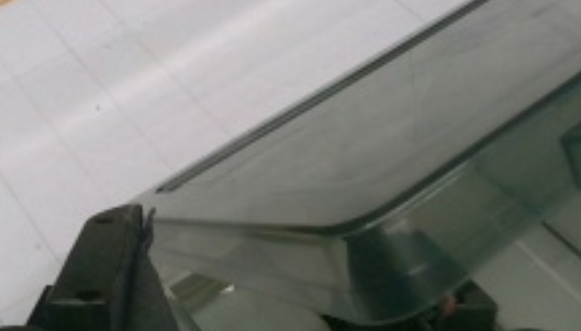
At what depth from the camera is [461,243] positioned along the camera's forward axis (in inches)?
3.07

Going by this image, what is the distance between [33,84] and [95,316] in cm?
22.0

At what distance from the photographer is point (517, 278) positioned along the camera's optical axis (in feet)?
0.660

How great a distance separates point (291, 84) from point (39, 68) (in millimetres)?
120

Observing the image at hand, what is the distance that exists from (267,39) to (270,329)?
0.149 metres

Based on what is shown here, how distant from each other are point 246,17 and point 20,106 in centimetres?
12.0

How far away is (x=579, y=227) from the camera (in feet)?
0.781

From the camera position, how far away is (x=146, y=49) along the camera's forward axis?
0.282 metres

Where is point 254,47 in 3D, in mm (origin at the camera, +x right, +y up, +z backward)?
(-19, 57, -291)

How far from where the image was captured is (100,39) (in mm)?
283

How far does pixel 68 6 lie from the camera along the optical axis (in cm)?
29.3

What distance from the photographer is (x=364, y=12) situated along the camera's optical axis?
0.314 metres

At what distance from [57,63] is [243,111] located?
0.305ft

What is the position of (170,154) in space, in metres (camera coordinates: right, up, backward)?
(-0.052, 0.005, -0.249)

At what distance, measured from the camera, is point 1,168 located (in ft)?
0.765

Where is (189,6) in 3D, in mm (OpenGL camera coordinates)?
(-52, 80, -303)

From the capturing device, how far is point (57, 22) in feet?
0.938

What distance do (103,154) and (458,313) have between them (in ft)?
0.641
